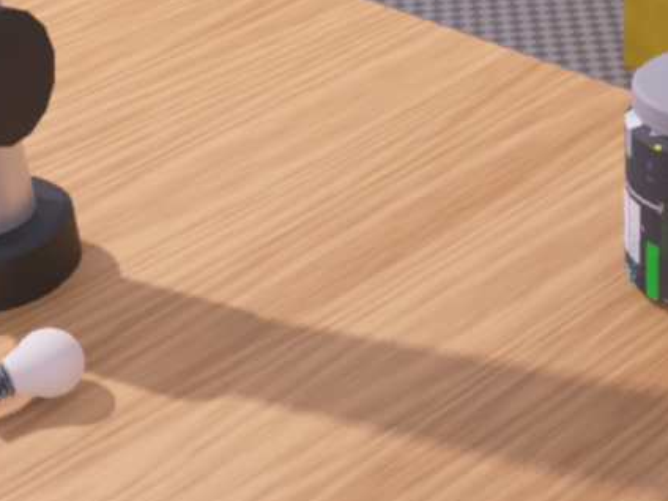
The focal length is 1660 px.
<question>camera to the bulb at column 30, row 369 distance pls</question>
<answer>0.756m</answer>
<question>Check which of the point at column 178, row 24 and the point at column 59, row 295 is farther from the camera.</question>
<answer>the point at column 178, row 24</answer>
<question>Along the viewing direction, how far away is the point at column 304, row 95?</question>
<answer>1.016m</answer>
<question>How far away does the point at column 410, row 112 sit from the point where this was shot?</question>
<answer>0.985m</answer>
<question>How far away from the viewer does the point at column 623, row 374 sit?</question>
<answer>0.749m</answer>
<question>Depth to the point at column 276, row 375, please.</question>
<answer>0.773m</answer>
